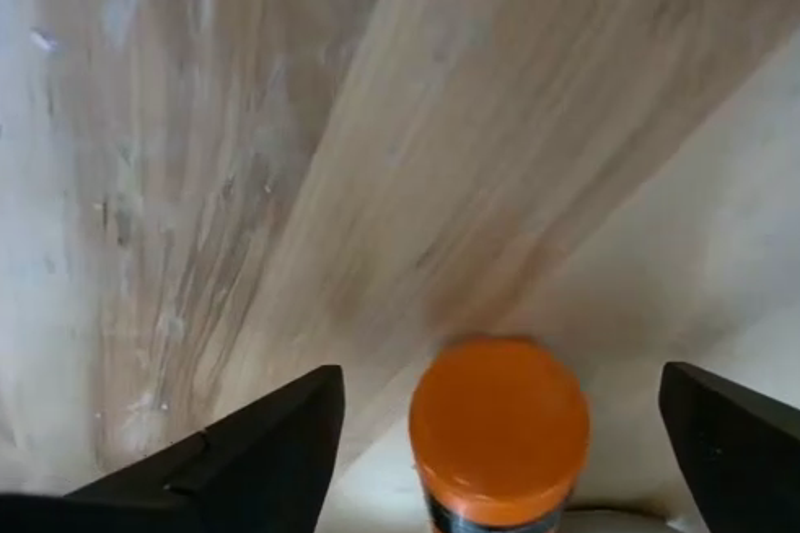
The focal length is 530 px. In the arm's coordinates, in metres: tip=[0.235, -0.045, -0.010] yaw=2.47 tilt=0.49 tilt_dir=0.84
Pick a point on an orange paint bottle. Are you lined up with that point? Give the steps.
Orange paint bottle: pixel (497, 413)
Where the gripper would land: (511, 390)
Offset right in the image ≈ -0.004 m
Offset up in the image ≈ 0.010 m, ignoring height (the point only appears below the landing spot because of the viewpoint)
Image right, in the arm's axes = (cos(yaw), sin(yaw)) = (cos(2.47), sin(2.47)) = (-0.783, 0.622)
Image up, in the arm's axes = (-sin(yaw), cos(yaw)) = (-0.622, -0.783)
Move = offset right × image right + offset up × image up = -0.004 × (-0.783, 0.622) + 0.010 × (-0.622, -0.783) = (-0.003, -0.010) m
Target = tip + move = (0.235, -0.045) + (-0.003, -0.010) = (0.232, -0.055) m
Distance to move = √((-0.003)² + (-0.010)²) = 0.010 m
Lined up (within 0.02 m)? 0.010 < 0.02, so yes
